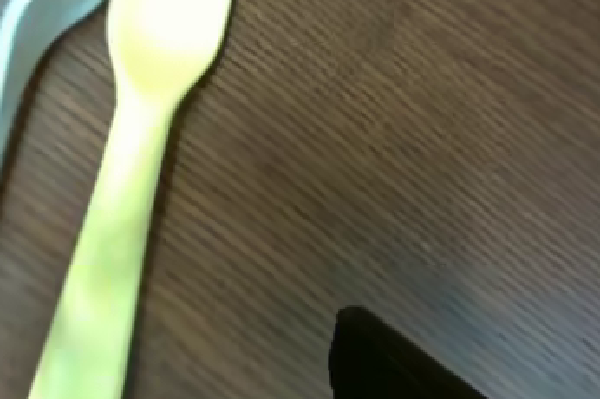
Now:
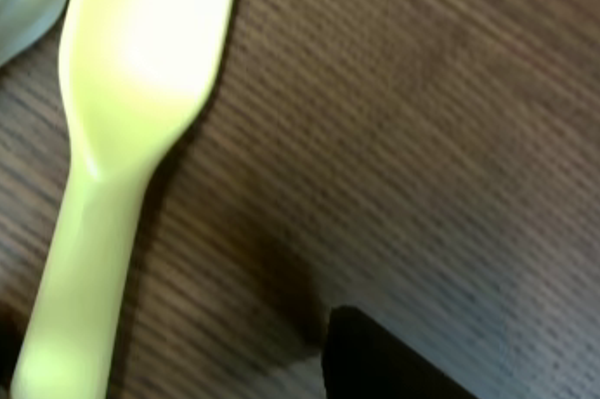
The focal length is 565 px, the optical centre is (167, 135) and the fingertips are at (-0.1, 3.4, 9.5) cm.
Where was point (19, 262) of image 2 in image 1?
[75, 181]
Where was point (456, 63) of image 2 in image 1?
[403, 29]
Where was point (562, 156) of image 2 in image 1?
[484, 102]
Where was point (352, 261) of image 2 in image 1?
[326, 181]
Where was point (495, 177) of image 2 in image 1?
[433, 117]
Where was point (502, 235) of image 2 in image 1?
[438, 161]
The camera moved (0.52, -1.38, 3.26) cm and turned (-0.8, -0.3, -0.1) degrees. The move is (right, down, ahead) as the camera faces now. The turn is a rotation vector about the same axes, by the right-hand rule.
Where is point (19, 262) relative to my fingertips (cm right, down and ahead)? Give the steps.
Match in image 1: (75, 181)
Lens distortion: small
Corrected for the turn = (75, 181) rotated by (0.8, 0.3, 0.1) degrees = (78, 173)
Parallax in y = 173 - 262 = -89 px
Pixels from centre = 173 - 135 = 38 px
Depth = (focal length * move down - pixels from centre * move ahead) / parallax = (565 * (-1.38) - 38 * 3.26) / (-89) = (-779.7 - 123.88) / (-89) = -903.58 / (-89) = 10.2 cm
Right of the camera = (x - centre x) * depth / focal length = (19 - 167) * 10.2 / 565 = -2.7 cm
Down from the camera = (y - centre y) * depth / focal length = (262 - 135) * 10.2 / 565 = 2.3 cm
From the fingertips = (right, down, depth) - fingertips = (-2.7, 2.3, 10.2) - (-0.1, 3.4, 9.5) = (-2.6, -1.1, 0.7) cm
Between the fingers? maybe
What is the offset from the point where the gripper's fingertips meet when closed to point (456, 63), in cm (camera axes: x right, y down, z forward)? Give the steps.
Match in image 1: (403, 29)
Lens distortion: small
Corrected for the turn = (403, 29) rotated by (0.8, 0.3, 0.1) degrees = (407, 21)
Parallax in x = 407 - 456 = -49 px
Pixels from centre = 407 - 167 = 240 px
Depth = (focal length * move right - pixels from centre * move ahead) / parallax = (565 * 0.52 - 240 * 3.26) / (-49) = (293.8 - 782.4) / (-49) = -488.6 / (-49) = 10.0 cm
Right of the camera = (x - centre x) * depth / focal length = (456 - 167) * 10.0 / 565 = 5.1 cm
Down from the camera = (y - centre y) * depth / focal length = (63 - 135) * 10.0 / 565 = -1.3 cm
From the fingertips = (right, down, depth) - fingertips = (5.1, -1.3, 10.0) - (-0.1, 3.4, 9.5) = (5.2, -4.7, 0.5) cm
Between the fingers? no
